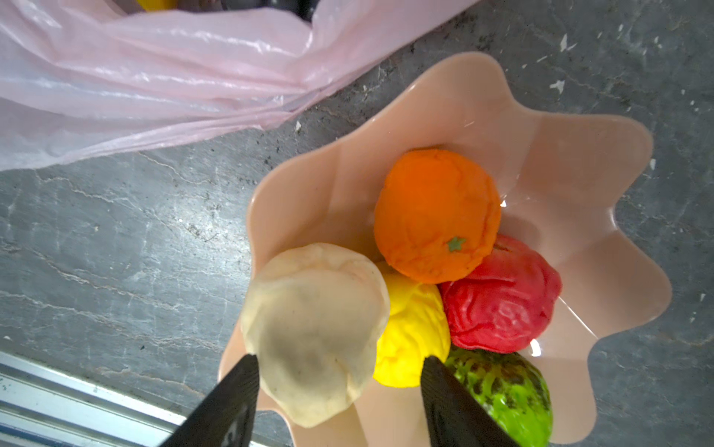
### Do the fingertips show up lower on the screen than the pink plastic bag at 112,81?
Yes.

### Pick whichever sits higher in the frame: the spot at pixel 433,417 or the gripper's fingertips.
The gripper's fingertips are higher in the frame.

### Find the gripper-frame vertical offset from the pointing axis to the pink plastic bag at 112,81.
It's 9.0 centimeters up.

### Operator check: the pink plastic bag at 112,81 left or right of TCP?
Confirmed: left.

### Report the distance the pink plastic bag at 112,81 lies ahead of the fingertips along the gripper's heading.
The pink plastic bag at 112,81 is 4.9 centimeters ahead.

